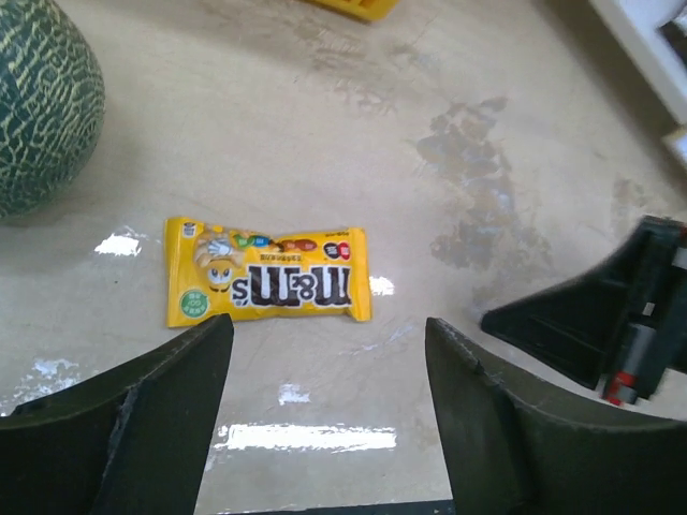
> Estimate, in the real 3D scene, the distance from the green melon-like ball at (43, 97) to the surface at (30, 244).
approx 0.109 m
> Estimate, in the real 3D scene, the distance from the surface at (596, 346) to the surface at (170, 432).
approx 0.239 m
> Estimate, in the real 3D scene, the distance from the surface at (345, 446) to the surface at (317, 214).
approx 0.160 m
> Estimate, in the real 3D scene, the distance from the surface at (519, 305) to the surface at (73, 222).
approx 0.278 m
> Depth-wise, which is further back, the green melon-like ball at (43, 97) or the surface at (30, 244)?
The surface at (30, 244) is further.
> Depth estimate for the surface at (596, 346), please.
About 0.245 m from the camera.
